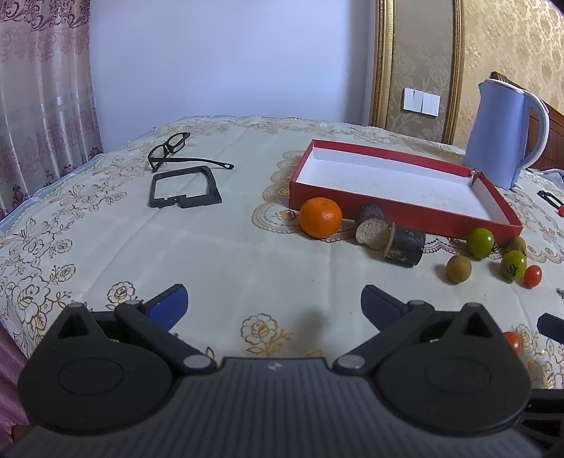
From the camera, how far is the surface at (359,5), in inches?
28.2 in.
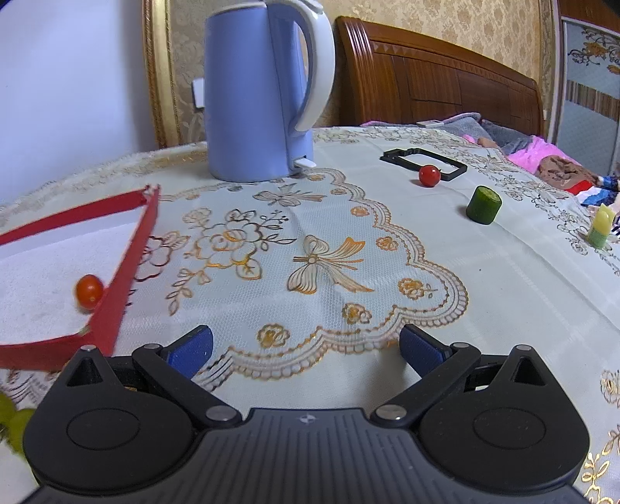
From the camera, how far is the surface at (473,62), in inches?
39.6 in.
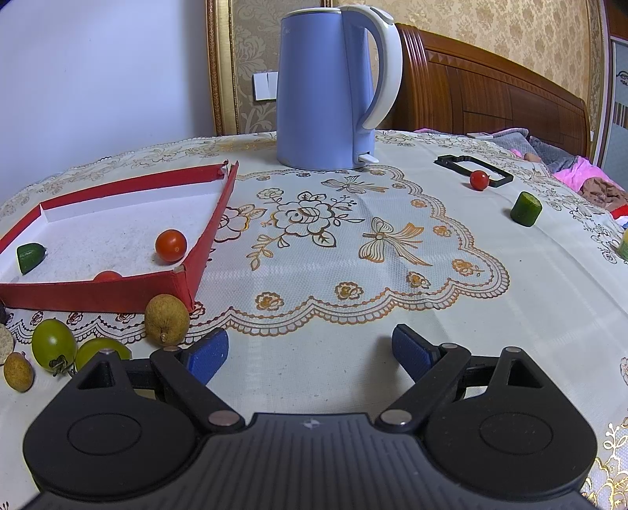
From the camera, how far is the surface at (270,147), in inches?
19.1 in.
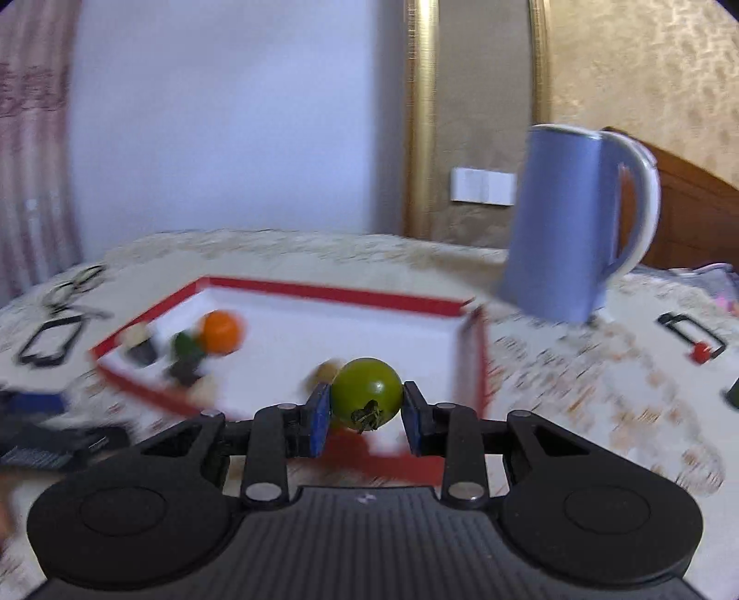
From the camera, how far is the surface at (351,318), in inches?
13.7 in.
